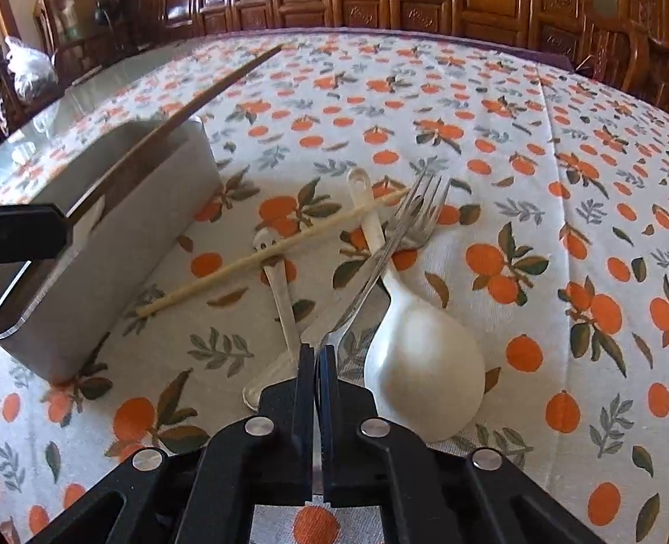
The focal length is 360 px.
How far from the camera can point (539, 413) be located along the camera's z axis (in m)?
0.138

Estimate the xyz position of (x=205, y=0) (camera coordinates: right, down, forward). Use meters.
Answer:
(-0.585, -1.274, 1.229)

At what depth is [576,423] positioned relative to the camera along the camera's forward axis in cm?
13.2

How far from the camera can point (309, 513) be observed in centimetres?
12.1

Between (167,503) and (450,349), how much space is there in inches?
4.68

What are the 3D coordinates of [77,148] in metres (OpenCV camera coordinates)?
(-0.356, -0.174, 0.381)

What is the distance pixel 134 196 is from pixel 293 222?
0.340 feet

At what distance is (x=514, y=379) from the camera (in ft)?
0.497

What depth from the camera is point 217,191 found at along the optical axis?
264 mm

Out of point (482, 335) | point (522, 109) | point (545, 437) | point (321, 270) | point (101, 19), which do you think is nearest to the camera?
point (545, 437)

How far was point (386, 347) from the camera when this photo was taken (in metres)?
0.146

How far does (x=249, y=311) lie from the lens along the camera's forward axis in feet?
0.621

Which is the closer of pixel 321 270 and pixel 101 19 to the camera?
pixel 321 270

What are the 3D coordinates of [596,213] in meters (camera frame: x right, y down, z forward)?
(0.206, -0.045, 0.221)

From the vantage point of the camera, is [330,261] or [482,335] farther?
[330,261]

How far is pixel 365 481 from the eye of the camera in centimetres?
6.8

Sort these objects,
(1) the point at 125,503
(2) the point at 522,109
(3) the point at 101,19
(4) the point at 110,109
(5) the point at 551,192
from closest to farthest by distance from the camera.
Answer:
(1) the point at 125,503 → (5) the point at 551,192 → (2) the point at 522,109 → (4) the point at 110,109 → (3) the point at 101,19

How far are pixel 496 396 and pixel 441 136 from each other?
0.762 ft

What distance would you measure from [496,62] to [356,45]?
23.6cm

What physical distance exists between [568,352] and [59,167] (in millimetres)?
549

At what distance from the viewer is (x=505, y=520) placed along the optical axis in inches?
1.91

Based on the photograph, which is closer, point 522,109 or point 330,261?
point 330,261

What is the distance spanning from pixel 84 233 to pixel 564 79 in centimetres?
63.9
